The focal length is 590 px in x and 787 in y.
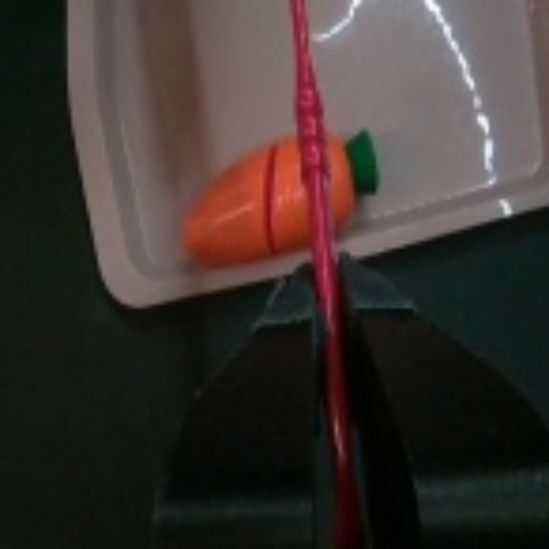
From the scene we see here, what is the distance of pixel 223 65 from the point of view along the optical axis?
25.8 cm

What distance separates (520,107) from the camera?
0.826ft

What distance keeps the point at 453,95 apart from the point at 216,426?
20.4cm

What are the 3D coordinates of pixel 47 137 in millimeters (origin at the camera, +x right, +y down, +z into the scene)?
(-99, -45, 260)

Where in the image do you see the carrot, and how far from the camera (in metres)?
(272,201), 0.223 metres

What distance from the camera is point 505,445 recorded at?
2.98 inches

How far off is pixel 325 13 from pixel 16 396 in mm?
179

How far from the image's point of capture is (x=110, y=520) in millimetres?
243

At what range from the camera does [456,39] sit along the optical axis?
0.256 metres

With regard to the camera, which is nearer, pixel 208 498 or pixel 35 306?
pixel 208 498

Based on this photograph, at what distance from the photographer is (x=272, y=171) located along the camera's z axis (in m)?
0.225

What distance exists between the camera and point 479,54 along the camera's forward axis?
0.255 meters

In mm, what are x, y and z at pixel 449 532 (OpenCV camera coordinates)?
(21, 23, 71)

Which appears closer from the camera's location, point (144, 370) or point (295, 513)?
point (295, 513)

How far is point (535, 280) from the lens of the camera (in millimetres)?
248

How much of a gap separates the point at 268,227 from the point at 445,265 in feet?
0.262

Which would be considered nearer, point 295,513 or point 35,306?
point 295,513

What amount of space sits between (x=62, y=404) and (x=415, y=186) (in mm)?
162
